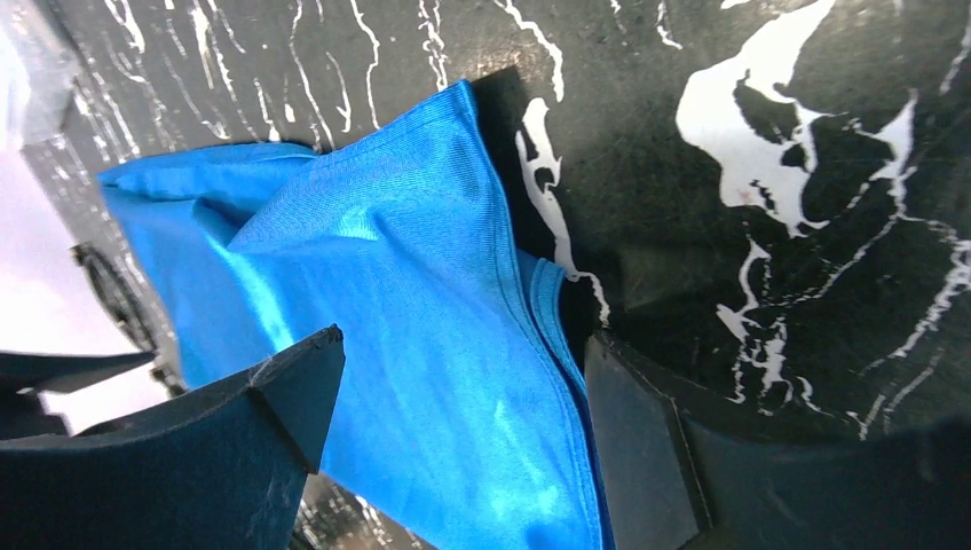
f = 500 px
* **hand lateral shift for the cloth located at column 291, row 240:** left: 7.8 centimeters
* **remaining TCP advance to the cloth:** 7.3 centimeters
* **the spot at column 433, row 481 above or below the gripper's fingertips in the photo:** below
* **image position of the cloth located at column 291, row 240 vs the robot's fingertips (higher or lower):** higher
